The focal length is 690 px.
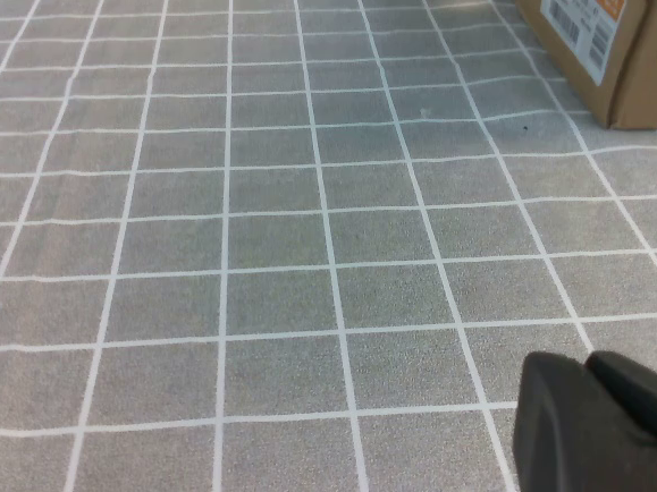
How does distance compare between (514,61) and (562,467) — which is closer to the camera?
(562,467)

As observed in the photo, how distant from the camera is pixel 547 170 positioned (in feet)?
1.19

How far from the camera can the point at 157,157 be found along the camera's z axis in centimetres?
36.8

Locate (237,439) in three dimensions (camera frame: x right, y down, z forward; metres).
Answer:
(-0.032, 0.068, 0.240)

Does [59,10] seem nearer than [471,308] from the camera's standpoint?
No

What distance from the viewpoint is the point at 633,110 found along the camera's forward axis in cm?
38.2

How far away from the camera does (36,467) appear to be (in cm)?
23.1

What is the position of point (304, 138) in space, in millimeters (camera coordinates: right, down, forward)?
(-13, -59, 382)

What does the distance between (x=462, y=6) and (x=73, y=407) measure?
403 millimetres

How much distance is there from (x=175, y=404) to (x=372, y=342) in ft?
0.26

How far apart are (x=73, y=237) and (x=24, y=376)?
80 millimetres

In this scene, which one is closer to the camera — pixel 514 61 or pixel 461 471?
pixel 461 471

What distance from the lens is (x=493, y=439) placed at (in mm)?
242

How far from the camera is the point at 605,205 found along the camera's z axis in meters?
0.34

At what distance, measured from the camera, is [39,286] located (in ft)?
0.97

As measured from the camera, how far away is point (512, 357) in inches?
10.61

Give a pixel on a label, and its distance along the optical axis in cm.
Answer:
(605,40), 37.8 cm

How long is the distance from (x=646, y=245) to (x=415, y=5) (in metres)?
0.28
